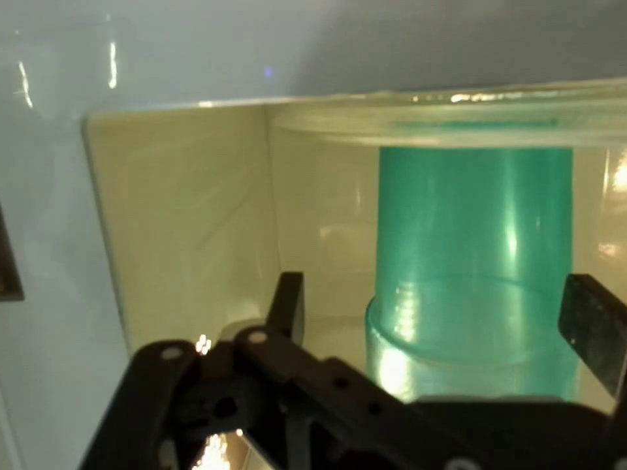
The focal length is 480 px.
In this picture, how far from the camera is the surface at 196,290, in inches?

7.4

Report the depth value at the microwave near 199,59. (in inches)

4.2

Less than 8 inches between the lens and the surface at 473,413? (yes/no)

yes

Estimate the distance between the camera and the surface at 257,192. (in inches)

12.3

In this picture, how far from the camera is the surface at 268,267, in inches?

13.2

